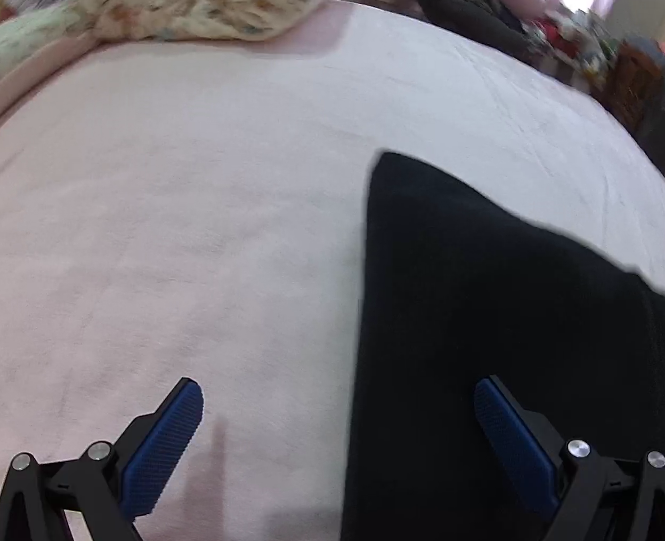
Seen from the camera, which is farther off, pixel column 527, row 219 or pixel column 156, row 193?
pixel column 527, row 219

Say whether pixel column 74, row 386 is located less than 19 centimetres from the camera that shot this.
Yep.

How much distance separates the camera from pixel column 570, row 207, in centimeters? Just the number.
30.7

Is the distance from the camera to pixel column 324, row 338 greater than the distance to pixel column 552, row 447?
Yep.

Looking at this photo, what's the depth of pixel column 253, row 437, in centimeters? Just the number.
12.3

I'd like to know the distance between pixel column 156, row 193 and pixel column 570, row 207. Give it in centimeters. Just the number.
41.5

